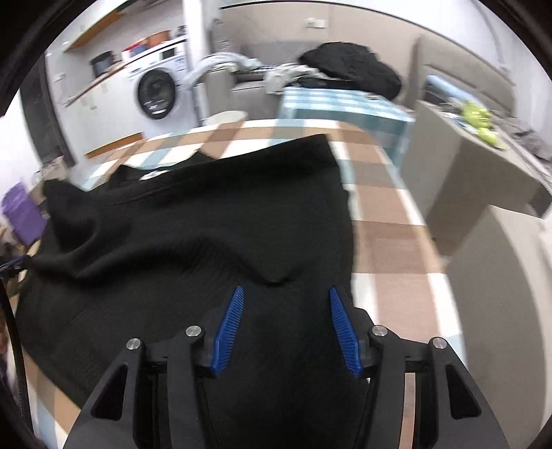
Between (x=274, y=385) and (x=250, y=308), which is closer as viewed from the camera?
(x=274, y=385)

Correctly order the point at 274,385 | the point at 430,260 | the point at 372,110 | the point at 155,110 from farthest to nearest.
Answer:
1. the point at 155,110
2. the point at 372,110
3. the point at 430,260
4. the point at 274,385

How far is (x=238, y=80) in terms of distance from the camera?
139.8 cm

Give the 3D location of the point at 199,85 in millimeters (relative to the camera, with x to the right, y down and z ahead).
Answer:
(-698, -1239, 1278)

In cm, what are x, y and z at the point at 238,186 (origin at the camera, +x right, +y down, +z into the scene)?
(-5.4, -6.0, 23.4)

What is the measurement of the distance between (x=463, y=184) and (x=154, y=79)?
242.5 cm

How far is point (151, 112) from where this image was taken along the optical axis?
5.039ft

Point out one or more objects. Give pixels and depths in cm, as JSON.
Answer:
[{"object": "checked-cloth worktop", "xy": [390, 228], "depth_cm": 21.9}]

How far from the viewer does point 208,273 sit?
176 mm

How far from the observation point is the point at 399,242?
0.206 metres

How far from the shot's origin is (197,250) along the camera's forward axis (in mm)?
180

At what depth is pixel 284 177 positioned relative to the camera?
0.243 meters

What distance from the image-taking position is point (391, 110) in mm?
931

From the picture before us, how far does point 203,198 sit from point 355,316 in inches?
8.09

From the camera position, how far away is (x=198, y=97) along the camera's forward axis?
145.9 cm

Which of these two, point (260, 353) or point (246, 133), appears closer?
point (260, 353)

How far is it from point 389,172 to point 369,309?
0.760 feet

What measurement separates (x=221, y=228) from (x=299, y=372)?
0.145 meters
